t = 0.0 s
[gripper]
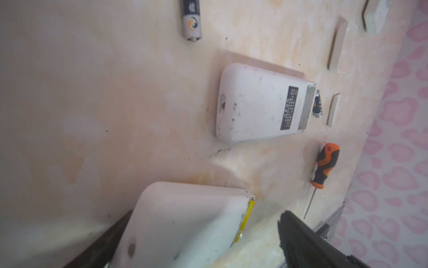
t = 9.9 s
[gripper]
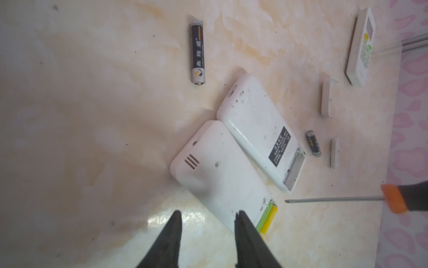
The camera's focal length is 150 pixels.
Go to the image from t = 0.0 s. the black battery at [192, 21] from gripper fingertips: 10.8 cm.
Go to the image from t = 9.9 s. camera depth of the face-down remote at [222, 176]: 11.6 cm.
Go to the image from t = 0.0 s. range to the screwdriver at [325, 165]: 26.0 cm.
